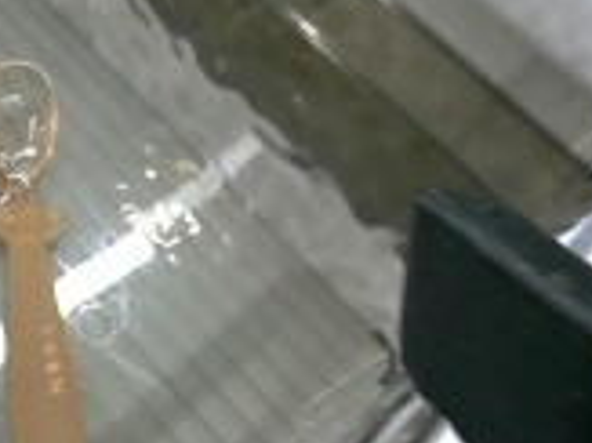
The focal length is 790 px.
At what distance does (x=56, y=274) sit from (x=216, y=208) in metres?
0.062

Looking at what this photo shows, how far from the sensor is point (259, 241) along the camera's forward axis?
27.3 cm

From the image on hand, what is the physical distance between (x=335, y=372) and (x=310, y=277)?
1.30 inches

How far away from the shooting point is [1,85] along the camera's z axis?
261mm

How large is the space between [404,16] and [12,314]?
0.143m

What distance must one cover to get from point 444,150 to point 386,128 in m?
0.017

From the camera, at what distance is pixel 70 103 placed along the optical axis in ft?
0.885

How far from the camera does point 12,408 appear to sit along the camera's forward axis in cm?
19.8

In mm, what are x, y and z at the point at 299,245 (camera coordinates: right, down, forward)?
(0, 8, 274)

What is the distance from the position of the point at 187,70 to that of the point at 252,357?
0.097 metres

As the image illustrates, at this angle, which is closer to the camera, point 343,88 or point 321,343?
point 343,88

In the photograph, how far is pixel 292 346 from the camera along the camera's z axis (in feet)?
0.848

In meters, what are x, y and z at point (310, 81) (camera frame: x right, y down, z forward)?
(0.003, -0.040, 0.232)

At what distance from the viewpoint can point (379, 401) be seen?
0.863 feet

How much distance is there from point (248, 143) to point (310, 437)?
0.094 meters

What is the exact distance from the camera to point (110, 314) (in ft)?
0.777

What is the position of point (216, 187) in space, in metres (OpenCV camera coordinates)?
(-0.029, -0.012, 0.276)

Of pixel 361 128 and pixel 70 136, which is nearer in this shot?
pixel 361 128

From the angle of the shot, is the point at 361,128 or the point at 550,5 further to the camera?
the point at 550,5

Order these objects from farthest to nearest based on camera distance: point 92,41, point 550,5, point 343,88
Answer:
point 550,5 → point 92,41 → point 343,88

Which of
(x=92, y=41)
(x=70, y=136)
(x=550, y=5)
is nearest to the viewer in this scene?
(x=70, y=136)

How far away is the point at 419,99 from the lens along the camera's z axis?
0.820ft

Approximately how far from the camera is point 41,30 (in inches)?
11.03
